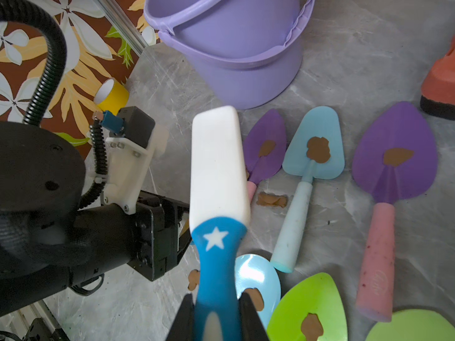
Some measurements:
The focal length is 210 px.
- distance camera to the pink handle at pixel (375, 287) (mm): 177
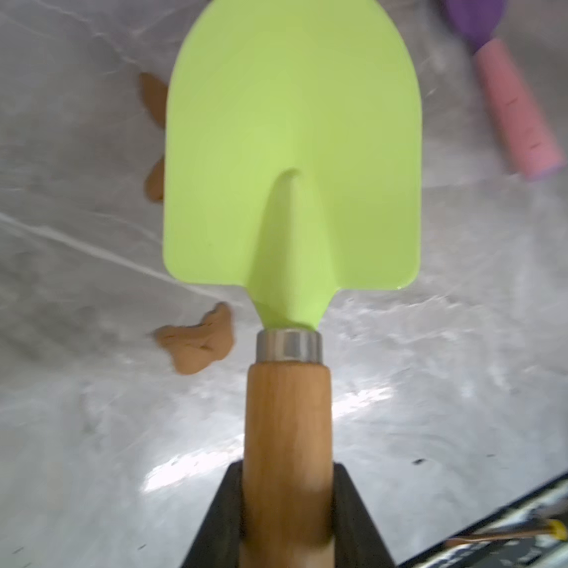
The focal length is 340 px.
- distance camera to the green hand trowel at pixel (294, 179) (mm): 94
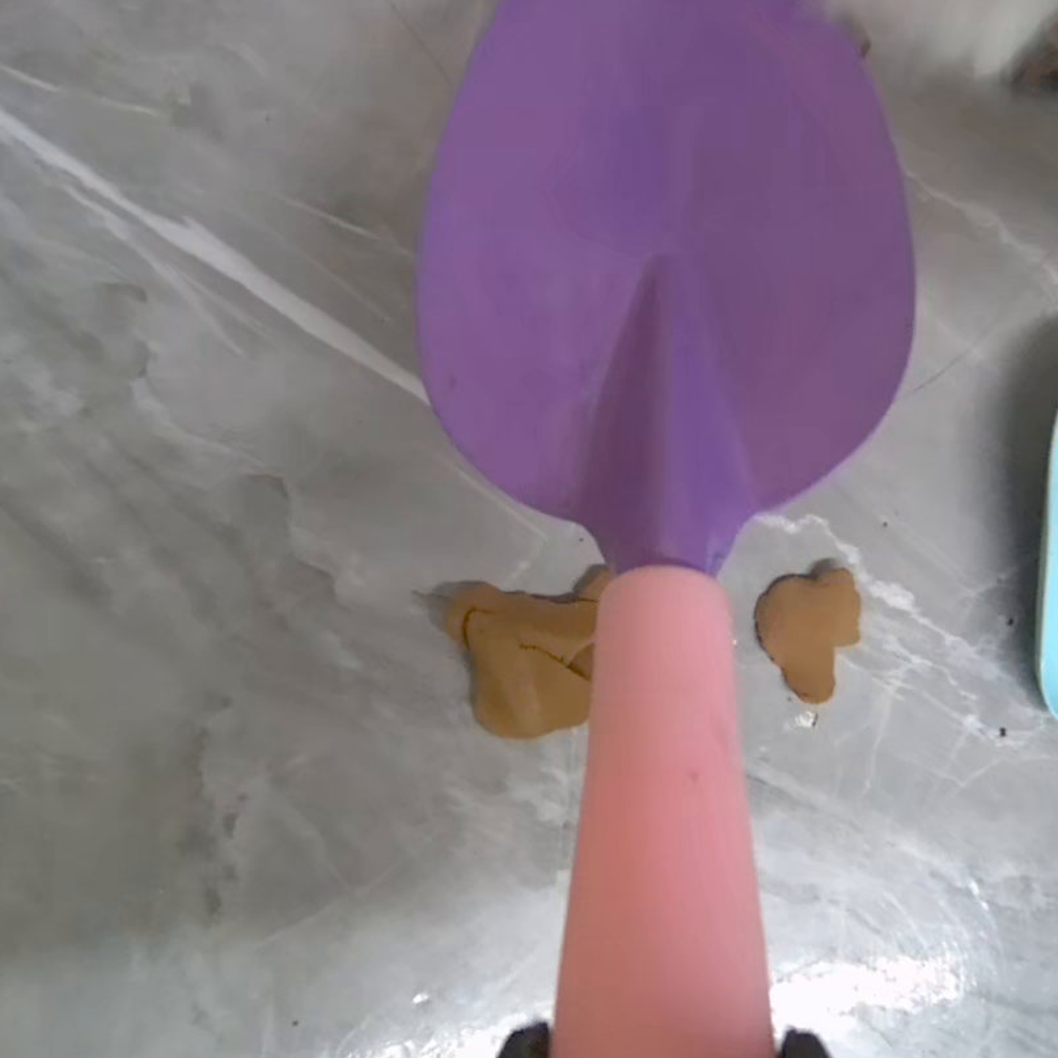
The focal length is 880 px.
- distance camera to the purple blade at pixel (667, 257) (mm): 126
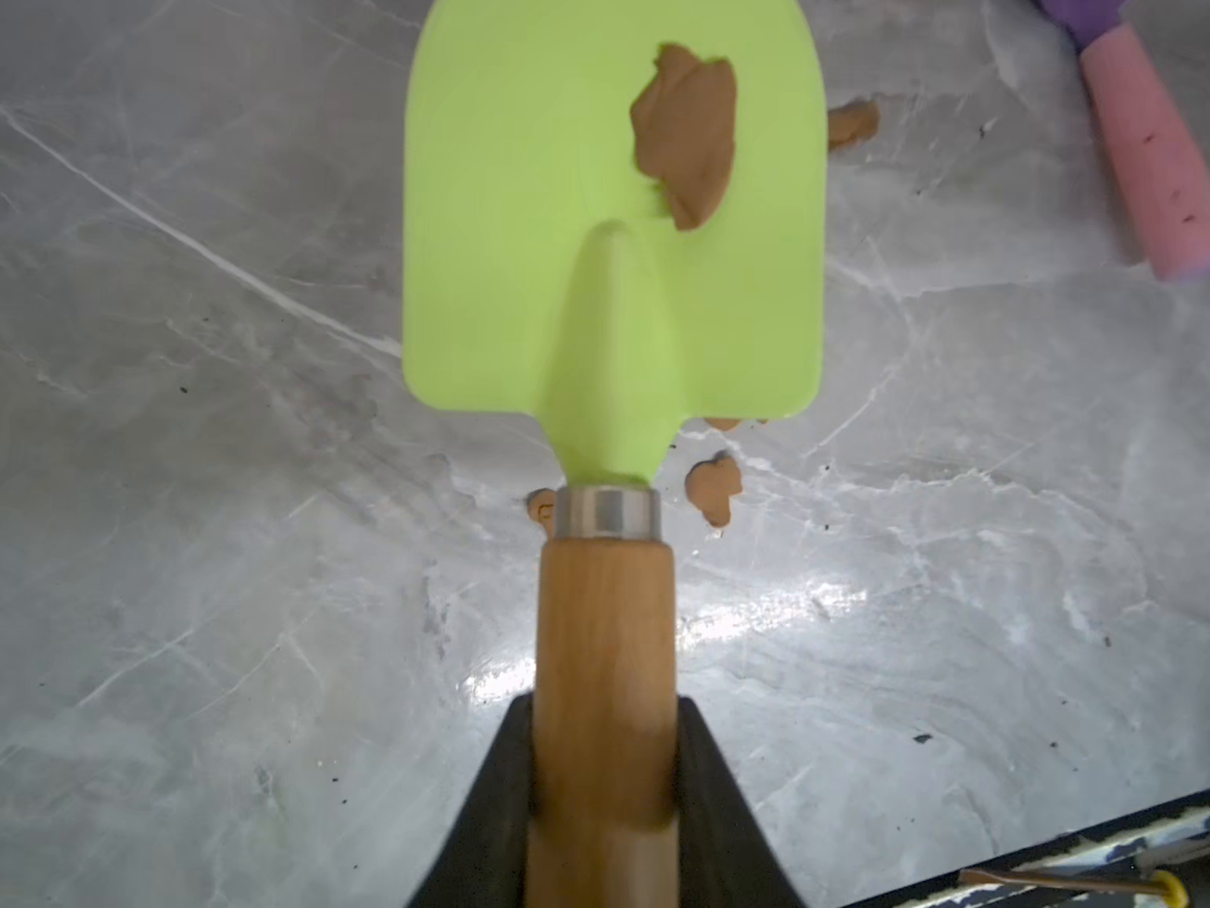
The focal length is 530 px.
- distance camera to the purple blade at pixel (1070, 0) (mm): 228
